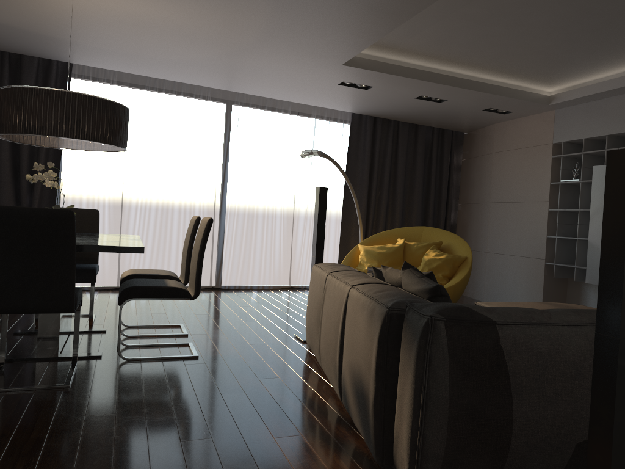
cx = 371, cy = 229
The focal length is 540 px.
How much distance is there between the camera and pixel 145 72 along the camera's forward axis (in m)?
5.94

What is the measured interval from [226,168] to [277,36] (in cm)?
294

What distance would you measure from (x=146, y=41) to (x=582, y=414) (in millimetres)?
4652

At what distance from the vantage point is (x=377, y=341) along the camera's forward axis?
218cm

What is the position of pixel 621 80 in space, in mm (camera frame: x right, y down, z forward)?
(2477, -1477, 5329)

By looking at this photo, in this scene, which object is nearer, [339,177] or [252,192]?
[252,192]

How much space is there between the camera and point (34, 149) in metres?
5.88

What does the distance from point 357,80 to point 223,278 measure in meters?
3.18

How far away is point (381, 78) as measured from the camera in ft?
18.2

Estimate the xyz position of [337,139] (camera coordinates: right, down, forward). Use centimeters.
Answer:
(-49, -130, 782)

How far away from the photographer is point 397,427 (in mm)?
2037

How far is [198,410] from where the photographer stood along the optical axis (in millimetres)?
2702

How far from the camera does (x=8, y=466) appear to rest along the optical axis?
6.58 feet

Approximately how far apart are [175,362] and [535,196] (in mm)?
4753

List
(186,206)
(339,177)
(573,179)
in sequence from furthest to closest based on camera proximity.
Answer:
(339,177), (186,206), (573,179)

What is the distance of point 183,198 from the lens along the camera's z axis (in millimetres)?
6780

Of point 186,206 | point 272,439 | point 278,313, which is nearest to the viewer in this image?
point 272,439

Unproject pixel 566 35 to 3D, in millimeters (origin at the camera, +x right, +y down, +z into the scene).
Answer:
(1646, -1639, 4538)

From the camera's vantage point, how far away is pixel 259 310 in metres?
5.70

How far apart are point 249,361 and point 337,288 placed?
40.2 inches

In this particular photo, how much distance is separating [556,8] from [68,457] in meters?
4.09

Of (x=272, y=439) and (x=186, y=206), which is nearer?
(x=272, y=439)

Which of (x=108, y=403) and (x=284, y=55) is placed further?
(x=284, y=55)
